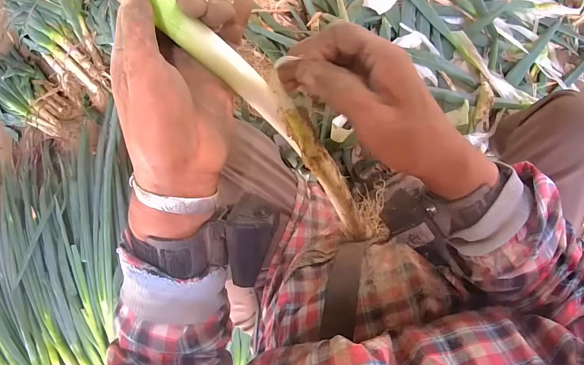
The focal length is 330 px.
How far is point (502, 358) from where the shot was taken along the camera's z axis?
0.165m

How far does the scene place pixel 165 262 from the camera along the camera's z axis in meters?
0.196

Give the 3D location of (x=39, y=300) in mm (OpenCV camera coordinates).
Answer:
(-670, 295, 646)

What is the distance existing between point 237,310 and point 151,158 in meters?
0.331

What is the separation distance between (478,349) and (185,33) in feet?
0.909

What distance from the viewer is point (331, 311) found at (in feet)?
0.951

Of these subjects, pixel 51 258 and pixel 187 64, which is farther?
pixel 51 258

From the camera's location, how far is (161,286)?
19.6 centimetres

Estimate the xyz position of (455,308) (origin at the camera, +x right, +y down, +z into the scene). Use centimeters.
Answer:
(14.2, 10.8, 24.9)

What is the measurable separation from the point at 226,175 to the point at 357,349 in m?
0.258

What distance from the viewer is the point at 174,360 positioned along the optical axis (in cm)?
22.3

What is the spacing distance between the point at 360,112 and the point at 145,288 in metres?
0.175

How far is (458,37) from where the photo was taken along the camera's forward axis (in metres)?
0.561

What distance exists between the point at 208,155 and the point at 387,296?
0.204 m

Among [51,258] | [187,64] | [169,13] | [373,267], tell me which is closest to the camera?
[169,13]

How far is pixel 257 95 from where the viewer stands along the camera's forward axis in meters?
0.222

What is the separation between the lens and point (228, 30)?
0.697 ft

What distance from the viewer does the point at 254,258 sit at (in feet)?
0.702

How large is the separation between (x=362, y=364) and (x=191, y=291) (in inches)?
4.72

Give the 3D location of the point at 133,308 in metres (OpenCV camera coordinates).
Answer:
(-0.116, 0.090, 0.210)

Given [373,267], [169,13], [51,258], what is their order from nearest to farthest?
[169,13] < [373,267] < [51,258]

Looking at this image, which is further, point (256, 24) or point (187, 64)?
point (256, 24)
